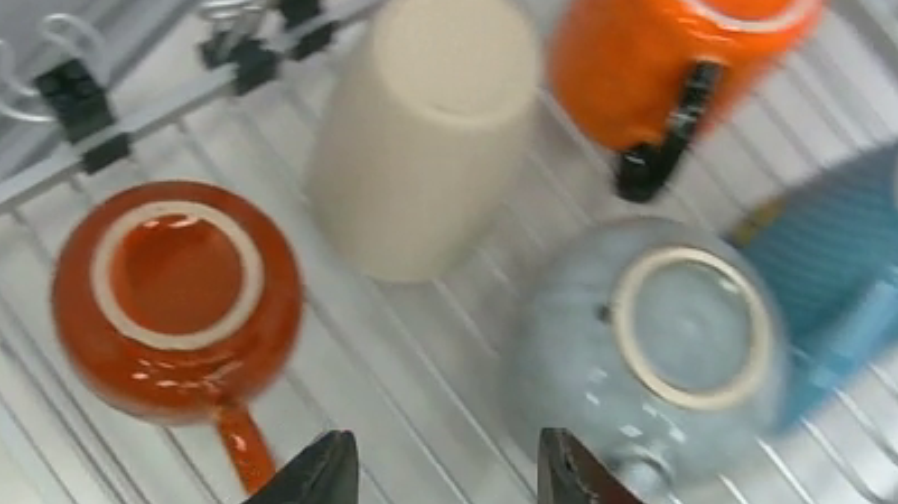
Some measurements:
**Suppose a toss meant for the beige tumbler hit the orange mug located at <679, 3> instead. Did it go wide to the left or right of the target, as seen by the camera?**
right

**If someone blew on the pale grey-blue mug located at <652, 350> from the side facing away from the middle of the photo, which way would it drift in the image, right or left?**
left

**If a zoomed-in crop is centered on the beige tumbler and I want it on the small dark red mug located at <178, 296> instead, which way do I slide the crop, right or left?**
left

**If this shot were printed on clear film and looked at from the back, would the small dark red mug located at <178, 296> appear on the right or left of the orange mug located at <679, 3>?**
right

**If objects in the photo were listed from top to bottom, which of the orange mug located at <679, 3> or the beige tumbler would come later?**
the beige tumbler

